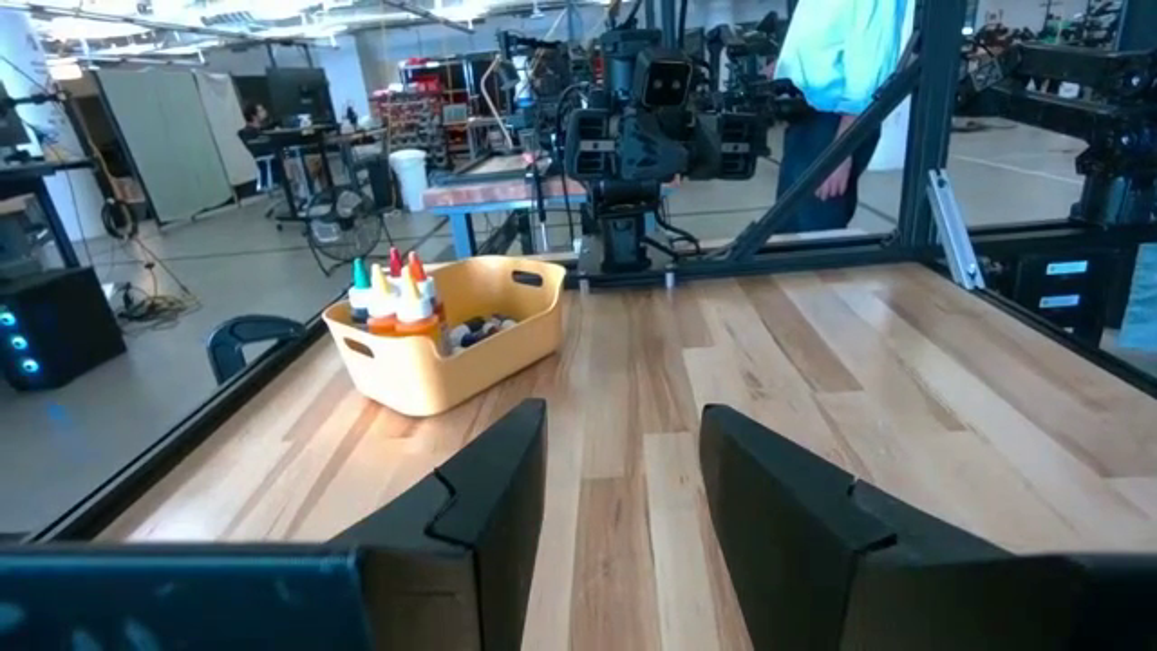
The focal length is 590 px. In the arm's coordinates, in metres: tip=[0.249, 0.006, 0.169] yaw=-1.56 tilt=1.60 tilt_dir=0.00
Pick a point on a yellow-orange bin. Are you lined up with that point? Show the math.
Yellow-orange bin: at (420, 380)
Where the gripper would land if lowered straight down: below the picture
Offset right in the picture ≈ -0.151 m
Offset up in the picture ≈ 0.331 m
Picture right, in the arm's axes = (cos(yaw), sin(yaw)) = (cos(-1.56), sin(-1.56)) = (0.011, -1.000)
Picture up, in the arm's axes = (-sin(yaw), cos(yaw)) = (1.000, 0.011)
Move = offset right × picture right + offset up × picture up = -0.151 × (0.011, -1.000) + 0.331 × (1.000, 0.011) = (0.329, 0.155) m
New position = tip + move = (0.249, 0.006) + (0.329, 0.155) = (0.578, 0.161) m
Length of the move = √(0.329² + 0.155²) = 0.364 m
Lined up (within 0.02 m)? 0.364 ≥ 0.02, so no
